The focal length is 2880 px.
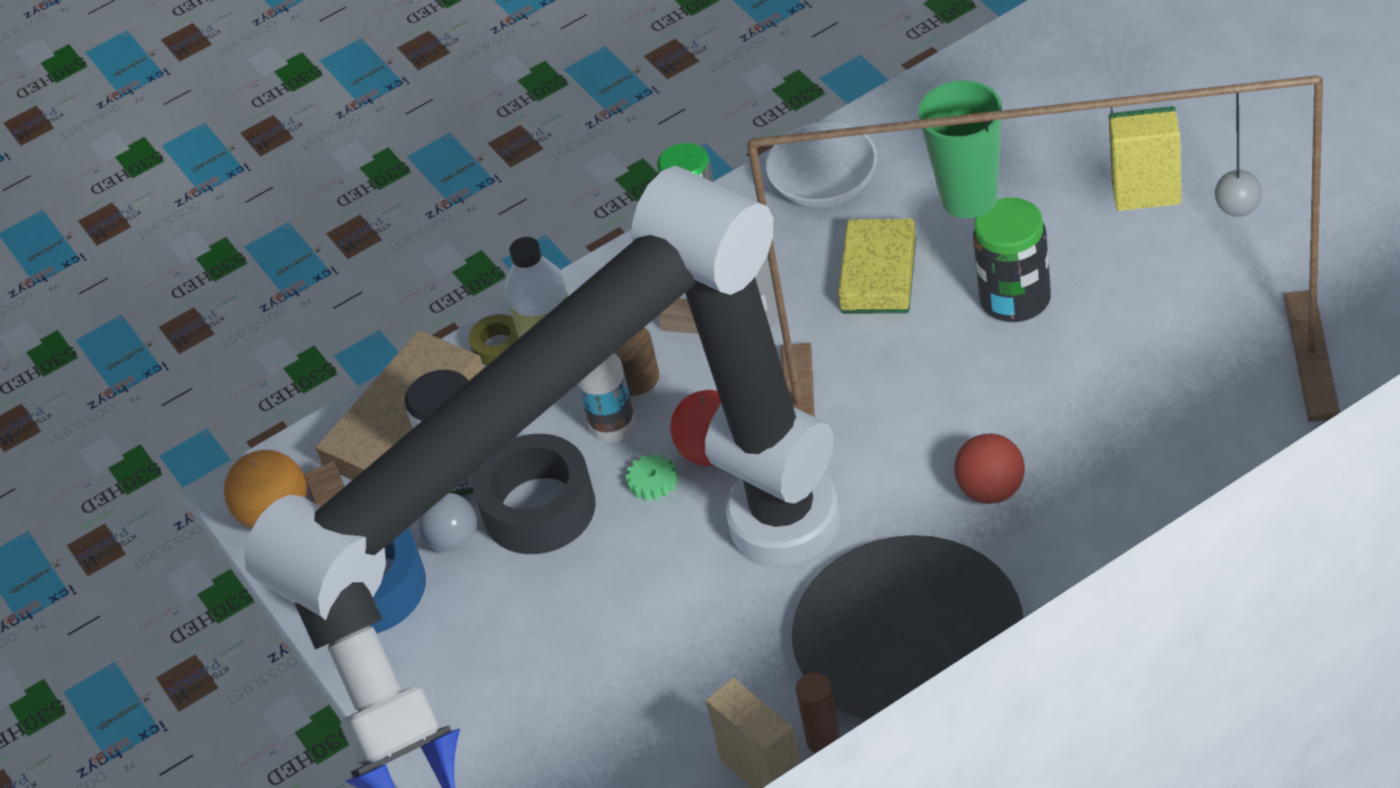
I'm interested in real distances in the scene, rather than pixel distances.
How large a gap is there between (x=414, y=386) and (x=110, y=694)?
1.25 m

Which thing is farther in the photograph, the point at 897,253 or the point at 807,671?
the point at 897,253

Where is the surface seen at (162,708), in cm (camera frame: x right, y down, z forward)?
(-71.1, 41.6, 380.4)

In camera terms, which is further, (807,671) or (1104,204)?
(1104,204)

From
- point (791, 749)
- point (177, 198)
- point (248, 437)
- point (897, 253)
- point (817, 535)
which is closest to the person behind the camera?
point (791, 749)

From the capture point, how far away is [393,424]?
9.367 ft

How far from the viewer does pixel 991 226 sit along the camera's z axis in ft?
9.18

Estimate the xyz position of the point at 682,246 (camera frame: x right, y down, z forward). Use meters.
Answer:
(-0.014, -0.122, 2.371)

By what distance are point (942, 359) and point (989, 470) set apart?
205 mm

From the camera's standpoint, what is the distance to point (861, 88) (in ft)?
14.37

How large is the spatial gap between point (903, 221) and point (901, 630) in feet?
1.62

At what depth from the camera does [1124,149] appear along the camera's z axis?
251.7cm

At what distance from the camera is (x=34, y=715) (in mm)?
3827

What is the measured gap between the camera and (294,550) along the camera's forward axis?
7.885 feet

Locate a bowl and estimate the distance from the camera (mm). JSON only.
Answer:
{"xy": [822, 167], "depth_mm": 3042}

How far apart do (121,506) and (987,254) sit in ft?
5.52

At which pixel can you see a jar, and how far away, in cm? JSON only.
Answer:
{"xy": [1012, 261], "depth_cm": 279.3}

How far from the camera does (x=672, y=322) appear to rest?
2.91 metres

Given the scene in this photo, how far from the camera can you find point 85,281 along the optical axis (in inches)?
171.25
